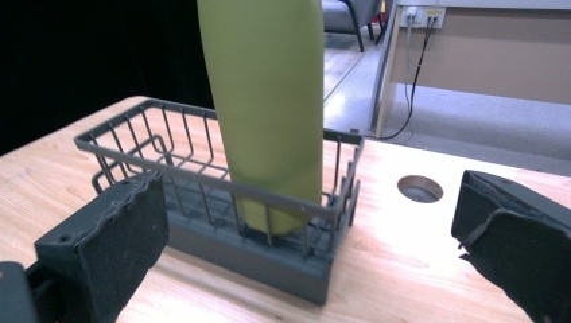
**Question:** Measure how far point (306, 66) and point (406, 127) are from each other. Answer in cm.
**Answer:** approx. 171.4cm

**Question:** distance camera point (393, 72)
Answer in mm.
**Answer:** approx. 1442mm

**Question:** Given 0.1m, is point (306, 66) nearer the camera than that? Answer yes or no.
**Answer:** no

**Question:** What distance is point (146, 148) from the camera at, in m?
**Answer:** approx. 0.434m

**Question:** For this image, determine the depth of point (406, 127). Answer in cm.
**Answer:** approx. 171.3cm

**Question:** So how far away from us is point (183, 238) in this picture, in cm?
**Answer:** approx. 25.9cm

